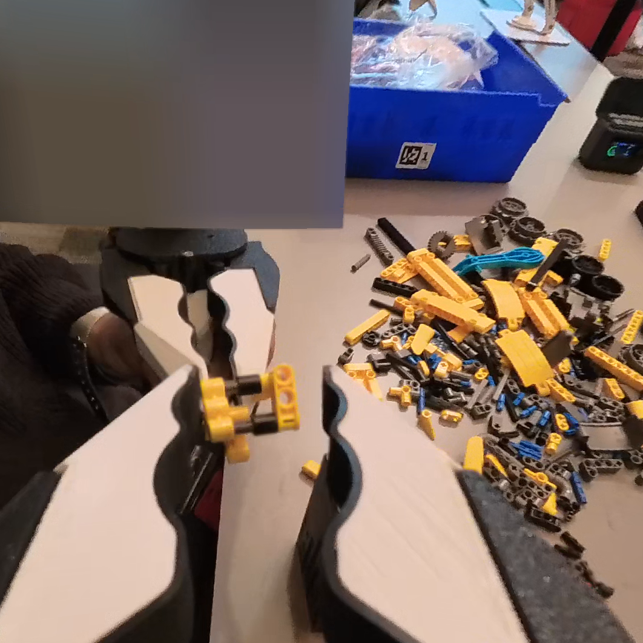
Of the surface at [1, 240] and the surface at [60, 485], the lower depth value goes to the surface at [60, 485].
In the real scene, the surface at [60, 485] and the surface at [605, 45] are separated by 199 centimetres, point to point.
Between the surface at [292, 404] and the surface at [622, 474], the one closer to the camera is the surface at [292, 404].
For the surface at [605, 45] versus the surface at [413, 142], closer to the camera is the surface at [413, 142].
Seen from the camera, the surface at [361, 460] lies at a depth of 10 centimetres.
